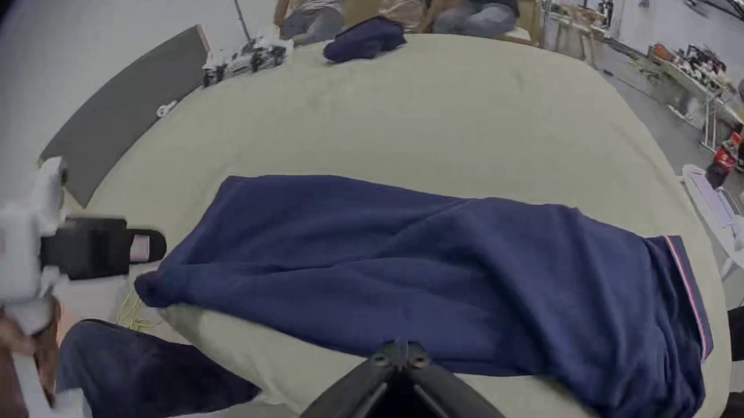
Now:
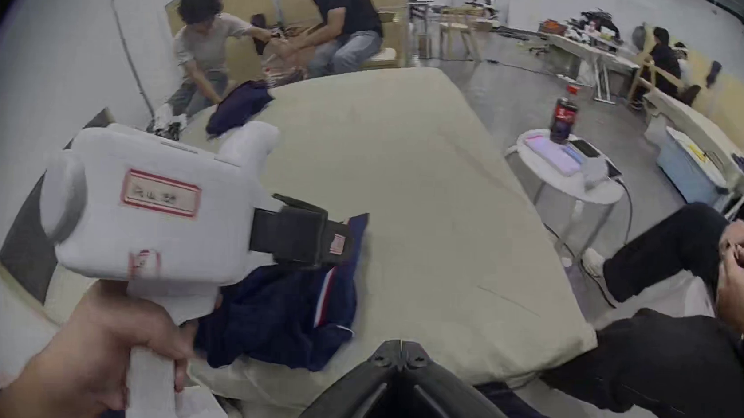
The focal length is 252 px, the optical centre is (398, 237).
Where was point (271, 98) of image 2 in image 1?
[404, 41]
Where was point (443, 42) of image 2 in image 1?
[560, 40]
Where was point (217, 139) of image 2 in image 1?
[338, 67]
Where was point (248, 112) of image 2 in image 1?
[377, 48]
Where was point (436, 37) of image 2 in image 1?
[553, 33]
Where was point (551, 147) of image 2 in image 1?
[710, 190]
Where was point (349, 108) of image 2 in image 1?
[512, 73]
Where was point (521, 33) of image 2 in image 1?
[630, 50]
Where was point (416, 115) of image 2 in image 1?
[592, 106]
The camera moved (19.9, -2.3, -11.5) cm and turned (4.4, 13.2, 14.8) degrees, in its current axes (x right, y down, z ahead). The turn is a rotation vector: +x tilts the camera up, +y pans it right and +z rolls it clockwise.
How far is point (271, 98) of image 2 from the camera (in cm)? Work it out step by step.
In image 1: (404, 41)
Lens distortion: too large to triangulate
Depth by eye ≈ 82.8 cm
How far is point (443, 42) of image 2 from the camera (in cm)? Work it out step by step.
In image 1: (560, 40)
Lens distortion: too large to triangulate
Depth by eye ≈ 271.5 cm
